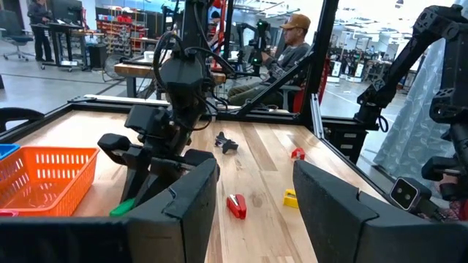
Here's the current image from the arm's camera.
Q: how much left or right till im lined up with the blue basket near (7, 148)
Use cm. Leave out the unit. Positive means right.
A: -34.8
Q: how much left or right till im lined up with the orange basket near (46, 172)
Use cm. Leave out the unit. Count right as positive.
A: -31.3
Q: By how much should the gripper move forward to bring its tips level with the orange basket near (46, 172)? Use cm. Leave out the unit.
A: 23.2
Q: Tell me how much farther the gripper must advance to line up with the blue basket near (7, 148). Use cm. Leave out the unit.
A: 22.0
